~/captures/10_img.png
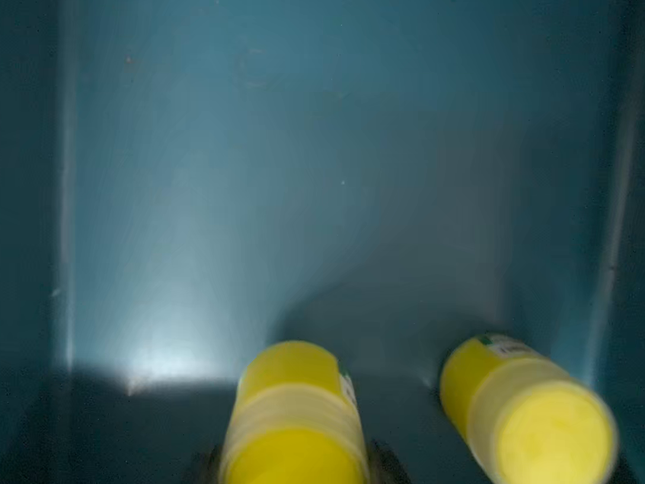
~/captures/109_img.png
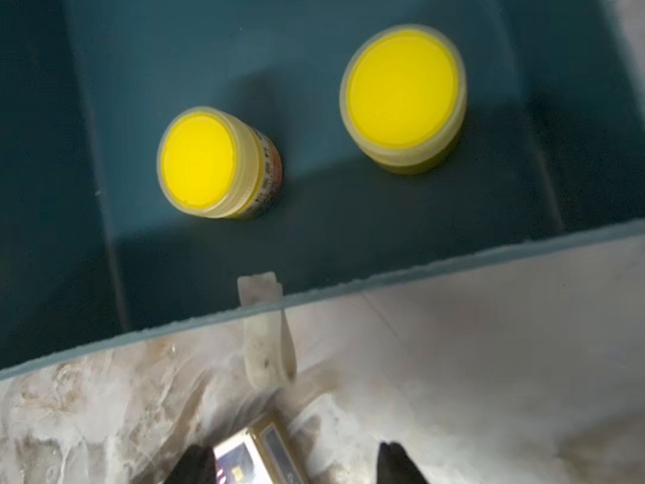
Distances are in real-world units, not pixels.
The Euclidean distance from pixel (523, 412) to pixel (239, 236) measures 0.114 m.
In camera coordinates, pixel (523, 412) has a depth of 0.130 m.
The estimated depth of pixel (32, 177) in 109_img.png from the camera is 0.151 m.
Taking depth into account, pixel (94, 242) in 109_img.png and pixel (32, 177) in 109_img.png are 0.035 m apart.
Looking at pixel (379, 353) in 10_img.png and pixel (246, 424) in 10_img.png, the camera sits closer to pixel (246, 424) in 10_img.png.
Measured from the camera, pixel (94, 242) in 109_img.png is 0.172 m away.
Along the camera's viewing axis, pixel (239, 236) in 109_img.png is 0.161 m out.
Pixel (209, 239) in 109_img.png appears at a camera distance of 0.166 m.
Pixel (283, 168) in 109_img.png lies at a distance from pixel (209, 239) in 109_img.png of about 0.042 m.
